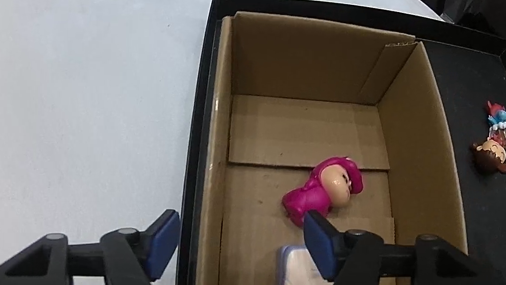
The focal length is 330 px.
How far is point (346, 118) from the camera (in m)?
0.293
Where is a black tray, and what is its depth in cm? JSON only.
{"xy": [482, 90], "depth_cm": 32.9}
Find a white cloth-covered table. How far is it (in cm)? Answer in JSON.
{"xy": [46, 90], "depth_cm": 31.7}
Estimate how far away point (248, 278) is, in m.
0.229
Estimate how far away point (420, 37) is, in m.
0.358
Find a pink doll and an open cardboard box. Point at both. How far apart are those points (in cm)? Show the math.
Pink doll: at (320, 188), depth ≈ 23.5 cm
Open cardboard box: at (415, 126), depth ≈ 22.6 cm
Gap across the image ≈ 8.7 cm
Depth gap = 23.5 − 22.6 = 0.9 cm
Straight-line distance = √(gap across the image² + depth gap²) = √(8.7² + 0.9²) = 8.7 cm
